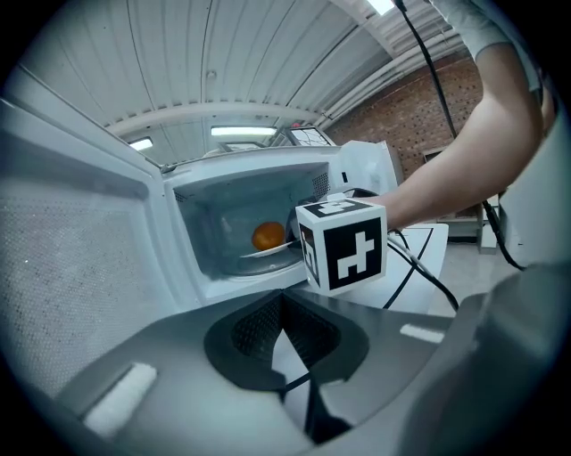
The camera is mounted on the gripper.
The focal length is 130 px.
**Which of the spot at x=181, y=176 or the spot at x=317, y=252 is the shorter distance from the camera?**
The spot at x=317, y=252

**Which of the spot at x=356, y=214 or the spot at x=239, y=119 is the shorter distance from the camera?**
The spot at x=356, y=214

**nearer the camera? the spot at x=208, y=113 or the spot at x=186, y=266**
The spot at x=186, y=266

**Estimate depth: the spot at x=186, y=118. [cm]**
145.7 centimetres

**Determine the distance from the spot at x=208, y=113 to the spot at x=317, y=252. [cm]**
257.9 centimetres

**need distance the spot at x=239, y=119 to the spot at x=186, y=266
[cm]**
293.5 centimetres

